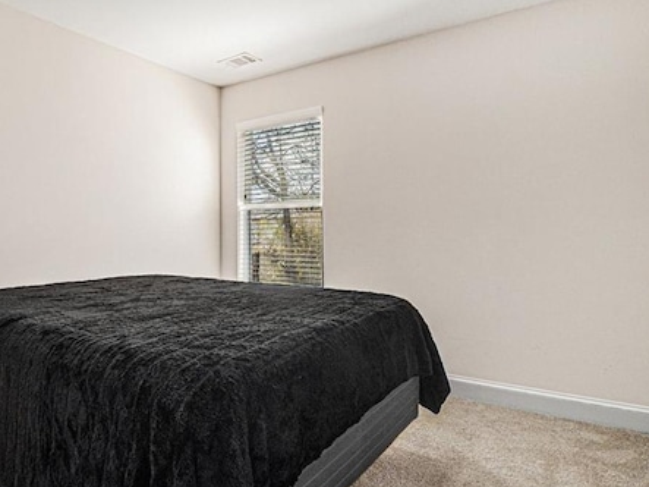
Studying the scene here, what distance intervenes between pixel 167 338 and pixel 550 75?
258 centimetres

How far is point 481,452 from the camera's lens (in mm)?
2292

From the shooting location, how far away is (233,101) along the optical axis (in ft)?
13.6

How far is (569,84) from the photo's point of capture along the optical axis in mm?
2776

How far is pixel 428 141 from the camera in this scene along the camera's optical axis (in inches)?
126

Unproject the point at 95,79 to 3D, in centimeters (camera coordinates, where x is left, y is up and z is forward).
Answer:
(157, 112, 316)

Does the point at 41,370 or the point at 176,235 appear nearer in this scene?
the point at 41,370

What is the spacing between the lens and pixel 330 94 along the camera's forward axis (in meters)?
3.61

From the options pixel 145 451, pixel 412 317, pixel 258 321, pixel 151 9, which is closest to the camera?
pixel 145 451

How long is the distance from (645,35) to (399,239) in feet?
5.58

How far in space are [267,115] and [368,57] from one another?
0.97 m

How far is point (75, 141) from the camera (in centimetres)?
304

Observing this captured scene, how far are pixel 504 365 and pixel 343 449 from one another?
1682mm

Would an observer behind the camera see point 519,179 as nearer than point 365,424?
No

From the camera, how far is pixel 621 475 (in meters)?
2.09

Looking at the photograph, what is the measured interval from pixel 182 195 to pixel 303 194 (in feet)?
3.33

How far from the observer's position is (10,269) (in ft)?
8.73

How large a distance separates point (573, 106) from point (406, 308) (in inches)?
61.4

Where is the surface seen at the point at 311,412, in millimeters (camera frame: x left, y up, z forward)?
(41, -497, 1380)

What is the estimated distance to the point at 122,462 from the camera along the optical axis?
43.6 inches

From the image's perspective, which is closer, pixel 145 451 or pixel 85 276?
pixel 145 451

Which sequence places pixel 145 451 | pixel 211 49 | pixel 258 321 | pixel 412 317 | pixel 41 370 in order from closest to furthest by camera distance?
1. pixel 145 451
2. pixel 41 370
3. pixel 258 321
4. pixel 412 317
5. pixel 211 49

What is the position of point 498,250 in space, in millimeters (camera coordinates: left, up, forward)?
(-1053, -43, 2973)
